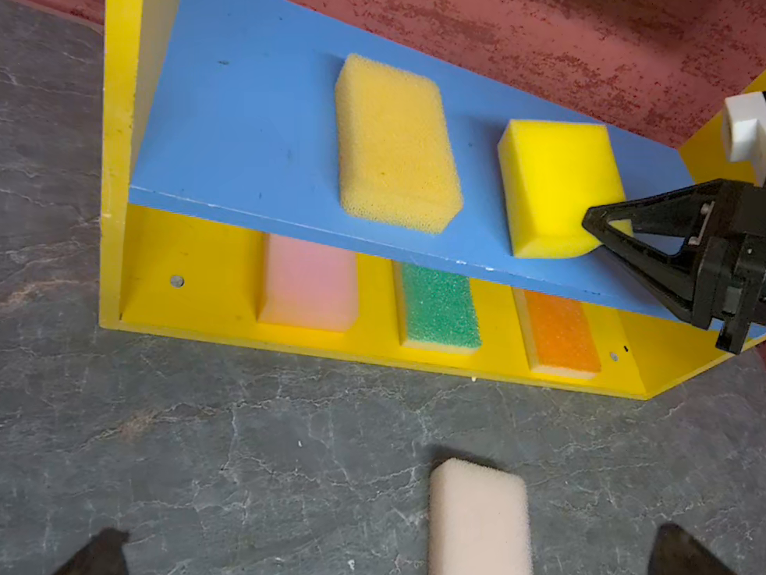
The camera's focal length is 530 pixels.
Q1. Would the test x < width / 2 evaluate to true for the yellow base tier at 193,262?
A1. yes

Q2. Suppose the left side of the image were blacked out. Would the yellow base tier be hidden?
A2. yes

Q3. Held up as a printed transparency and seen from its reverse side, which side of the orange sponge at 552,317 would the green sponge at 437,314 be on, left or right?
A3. right

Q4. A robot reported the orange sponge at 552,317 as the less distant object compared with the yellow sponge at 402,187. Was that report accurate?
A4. no

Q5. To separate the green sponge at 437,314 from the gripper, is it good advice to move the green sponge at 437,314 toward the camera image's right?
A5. yes

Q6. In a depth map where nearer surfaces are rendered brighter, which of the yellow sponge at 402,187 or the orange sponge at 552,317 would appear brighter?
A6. the yellow sponge

